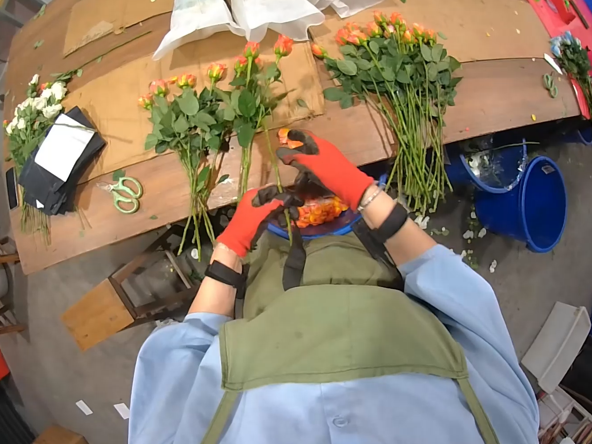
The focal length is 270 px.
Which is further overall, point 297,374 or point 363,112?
point 363,112

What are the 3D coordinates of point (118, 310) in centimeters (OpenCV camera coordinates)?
(-58.6, 30.0, 73.7)

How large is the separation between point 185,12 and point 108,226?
1.972 ft

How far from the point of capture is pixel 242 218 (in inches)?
17.66

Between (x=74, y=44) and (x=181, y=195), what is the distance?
0.743 meters

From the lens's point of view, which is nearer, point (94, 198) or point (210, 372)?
point (210, 372)

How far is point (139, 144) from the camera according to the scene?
600 mm

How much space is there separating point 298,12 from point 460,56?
0.498 meters

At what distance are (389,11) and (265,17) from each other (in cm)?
38.8

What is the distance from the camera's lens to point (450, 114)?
2.018 feet

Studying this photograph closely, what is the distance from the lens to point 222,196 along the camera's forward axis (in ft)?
2.028

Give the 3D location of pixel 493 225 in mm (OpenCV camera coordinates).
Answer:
(1193, 22, 1324)

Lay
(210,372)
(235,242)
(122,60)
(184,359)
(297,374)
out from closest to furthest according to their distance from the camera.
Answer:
(297,374) < (210,372) < (184,359) < (235,242) < (122,60)

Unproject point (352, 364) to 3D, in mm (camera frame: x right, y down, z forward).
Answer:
(59, 140, 241)

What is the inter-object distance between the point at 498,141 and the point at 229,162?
1.177 m

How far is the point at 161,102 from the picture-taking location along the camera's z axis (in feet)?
1.843

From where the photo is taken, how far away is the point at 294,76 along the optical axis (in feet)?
1.948

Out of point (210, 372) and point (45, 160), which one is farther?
point (45, 160)

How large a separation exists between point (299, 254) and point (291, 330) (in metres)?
0.188

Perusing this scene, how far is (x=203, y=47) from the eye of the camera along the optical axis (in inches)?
23.10

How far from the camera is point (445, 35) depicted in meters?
0.583

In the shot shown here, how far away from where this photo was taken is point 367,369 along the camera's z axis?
0.231m

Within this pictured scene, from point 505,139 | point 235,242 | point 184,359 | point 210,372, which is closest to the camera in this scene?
point 210,372
